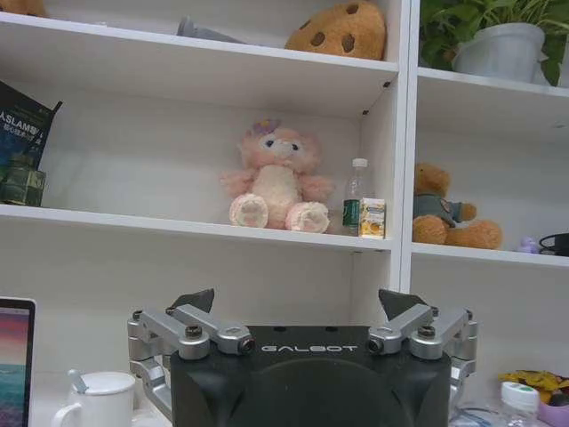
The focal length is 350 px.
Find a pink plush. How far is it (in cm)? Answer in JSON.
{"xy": [277, 195], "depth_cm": 71.5}
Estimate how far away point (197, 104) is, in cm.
87.1
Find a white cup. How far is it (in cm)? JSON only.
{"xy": [105, 405], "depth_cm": 46.8}
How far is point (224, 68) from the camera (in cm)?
70.6
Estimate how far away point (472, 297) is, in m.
0.879
